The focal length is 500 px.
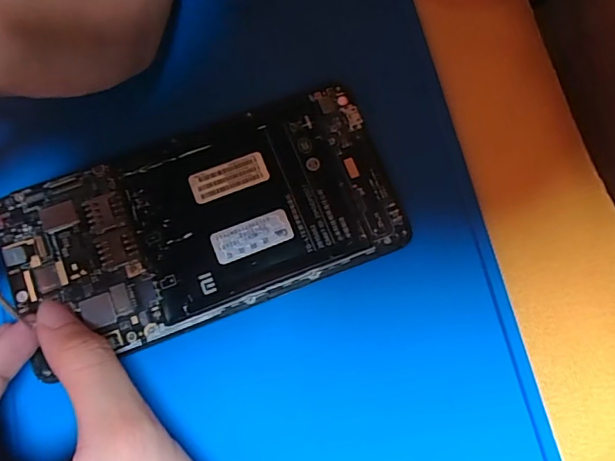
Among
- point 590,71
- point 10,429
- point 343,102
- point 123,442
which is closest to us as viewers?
point 123,442

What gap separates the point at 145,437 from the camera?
0.137m

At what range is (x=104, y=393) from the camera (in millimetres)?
141

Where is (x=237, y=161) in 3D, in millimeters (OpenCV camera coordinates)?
(-28, -28, 195)

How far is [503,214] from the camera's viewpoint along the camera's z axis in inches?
8.02

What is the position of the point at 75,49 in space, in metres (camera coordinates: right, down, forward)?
(-0.067, -0.053, 0.139)

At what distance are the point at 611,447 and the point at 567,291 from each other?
57mm

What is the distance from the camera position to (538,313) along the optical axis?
0.197 m

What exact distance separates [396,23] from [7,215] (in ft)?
0.585

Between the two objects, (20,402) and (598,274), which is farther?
(598,274)

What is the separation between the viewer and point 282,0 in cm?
22.2

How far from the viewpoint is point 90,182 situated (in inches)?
7.27

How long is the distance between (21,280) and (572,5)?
30.9 cm

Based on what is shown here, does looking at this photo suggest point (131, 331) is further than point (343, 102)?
No

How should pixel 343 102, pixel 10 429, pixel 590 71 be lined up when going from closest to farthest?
1. pixel 10 429
2. pixel 343 102
3. pixel 590 71

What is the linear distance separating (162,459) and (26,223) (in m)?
0.103

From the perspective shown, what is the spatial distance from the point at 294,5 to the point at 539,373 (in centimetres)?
18.2

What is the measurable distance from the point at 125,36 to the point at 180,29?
0.209 feet

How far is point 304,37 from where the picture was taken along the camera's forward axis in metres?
0.219

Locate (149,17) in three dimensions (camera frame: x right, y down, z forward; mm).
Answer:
(-54, -73, 166)

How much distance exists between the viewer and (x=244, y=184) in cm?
19.4

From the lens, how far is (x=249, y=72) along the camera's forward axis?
0.213m

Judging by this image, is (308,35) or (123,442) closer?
(123,442)
